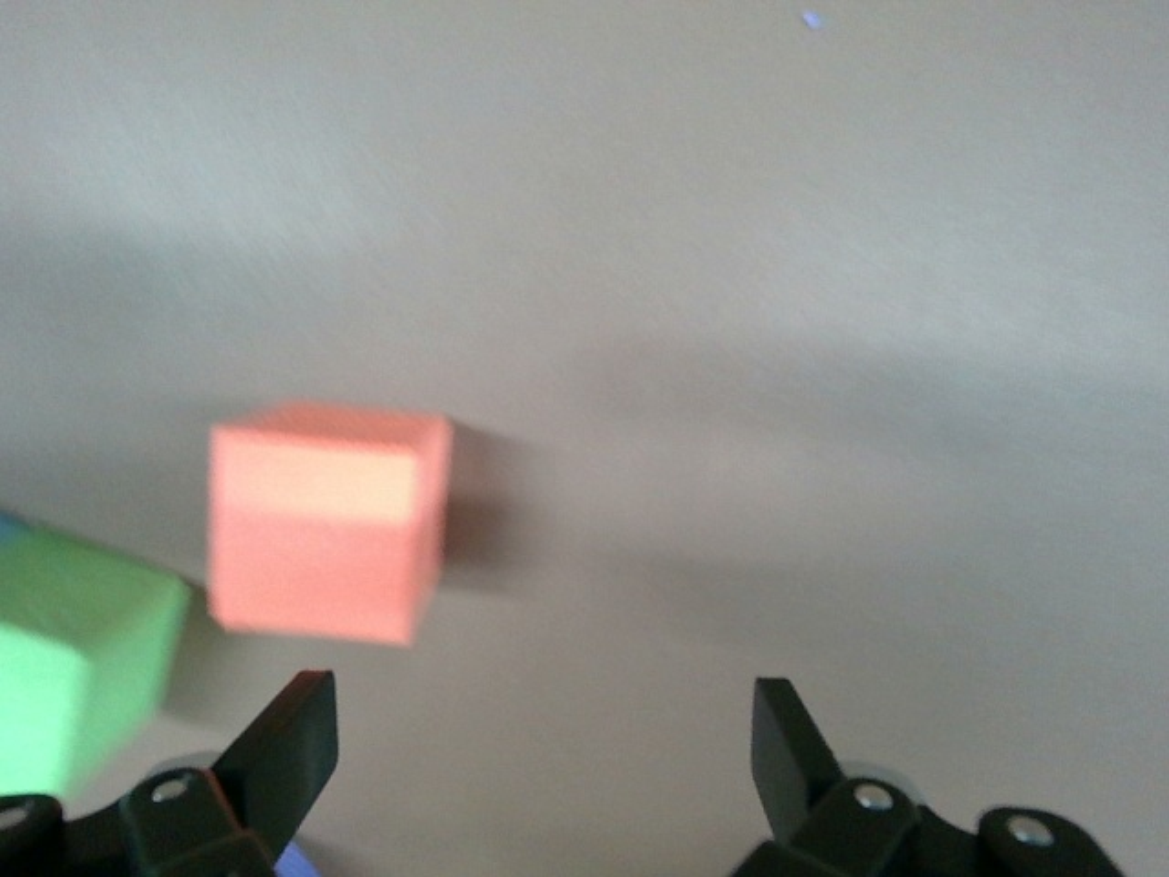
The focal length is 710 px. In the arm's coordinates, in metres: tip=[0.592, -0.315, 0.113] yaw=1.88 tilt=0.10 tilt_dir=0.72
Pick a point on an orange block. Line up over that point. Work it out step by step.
Orange block: at (326, 521)
Spot straight below the gripper: (552, 550)
Error right in the image ≈ -0.067 m
Error up in the image ≈ 0.031 m
Image right, in the arm's axes = (cos(yaw), sin(yaw)) = (cos(1.88), sin(1.88)) = (-0.304, 0.953)
Image up, in the arm's axes = (-sin(yaw), cos(yaw)) = (-0.953, -0.304)
Move = error right · image right + error up · image up = -0.067 · (-0.304, 0.953) + 0.031 · (-0.953, -0.304) = (-0.009, -0.073) m
Goal = tip + move = (0.592, -0.315) + (-0.009, -0.073) = (0.583, -0.388) m
Distance to move = √((-0.009)² + (-0.073)²) = 0.074 m
Lined up to begin with (within 0.02 m)? 0.074 ≥ 0.02, so no
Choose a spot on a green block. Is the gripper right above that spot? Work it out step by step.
Green block: at (73, 667)
Spot straight below the gripper: (552, 550)
Error right in the image ≈ -0.151 m
Error up in the image ≈ -0.016 m
Image right, in the arm's axes = (cos(yaw), sin(yaw)) = (cos(1.88), sin(1.88)) = (-0.304, 0.953)
Image up, in the arm's axes = (-sin(yaw), cos(yaw)) = (-0.953, -0.304)
Move = error right · image right + error up · image up = -0.151 · (-0.304, 0.953) + (-0.016) · (-0.953, -0.304) = (0.061, -0.139) m
Goal = tip + move = (0.592, -0.315) + (0.061, -0.139) = (0.653, -0.454) m
Distance to move = √(0.061² + (-0.139)²) = 0.152 m
Lined up (within 0.02 m)? 0.152 ≥ 0.02, so no
